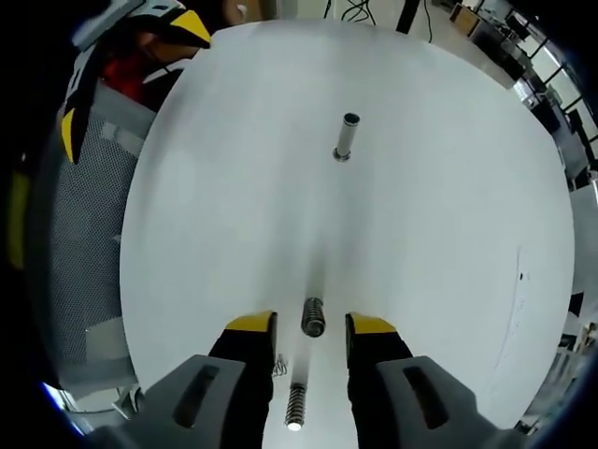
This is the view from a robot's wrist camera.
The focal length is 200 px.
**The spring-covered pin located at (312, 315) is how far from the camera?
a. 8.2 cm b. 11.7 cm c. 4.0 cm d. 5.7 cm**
b

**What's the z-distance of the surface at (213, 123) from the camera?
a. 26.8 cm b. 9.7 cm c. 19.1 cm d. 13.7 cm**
c

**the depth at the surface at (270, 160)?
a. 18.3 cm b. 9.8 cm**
a

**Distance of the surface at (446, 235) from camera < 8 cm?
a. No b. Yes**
a

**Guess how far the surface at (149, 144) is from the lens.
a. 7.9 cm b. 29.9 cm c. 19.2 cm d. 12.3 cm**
c

